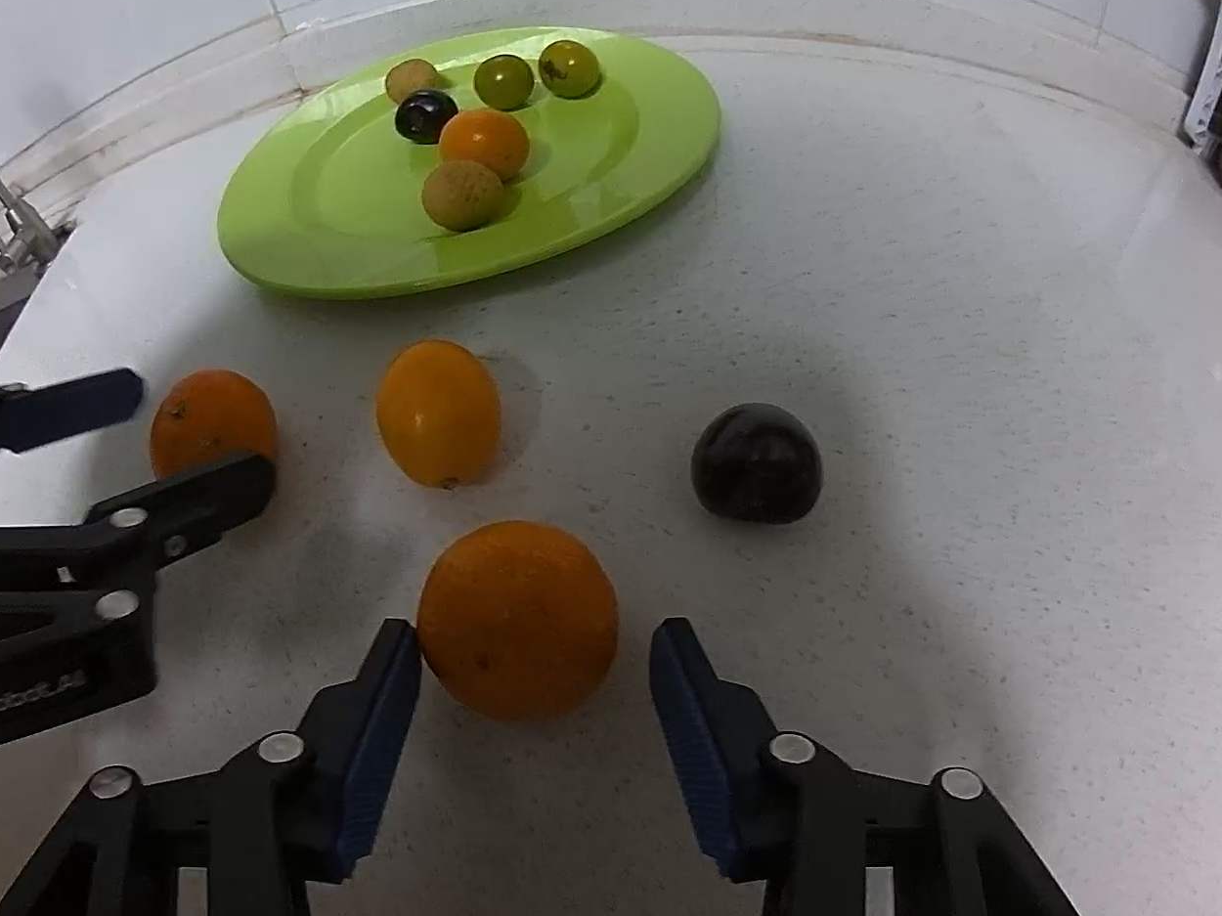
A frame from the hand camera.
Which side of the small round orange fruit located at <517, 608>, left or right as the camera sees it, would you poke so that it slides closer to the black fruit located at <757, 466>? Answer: left
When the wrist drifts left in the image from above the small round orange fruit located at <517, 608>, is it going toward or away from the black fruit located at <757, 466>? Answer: away from
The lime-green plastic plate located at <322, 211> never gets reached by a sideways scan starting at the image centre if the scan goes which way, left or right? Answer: right
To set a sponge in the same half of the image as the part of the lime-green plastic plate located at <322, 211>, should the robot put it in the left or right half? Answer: left
